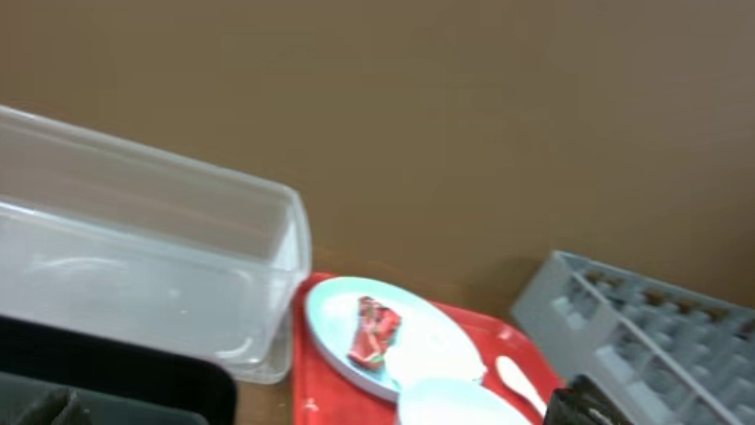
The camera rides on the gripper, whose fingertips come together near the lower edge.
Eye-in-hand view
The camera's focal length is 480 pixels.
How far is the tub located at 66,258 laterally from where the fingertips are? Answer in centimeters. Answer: left by 16.8 cm
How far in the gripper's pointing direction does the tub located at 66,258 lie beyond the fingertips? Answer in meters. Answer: 0.211 m
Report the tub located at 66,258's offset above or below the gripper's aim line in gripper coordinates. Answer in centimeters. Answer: down by 7.7 cm
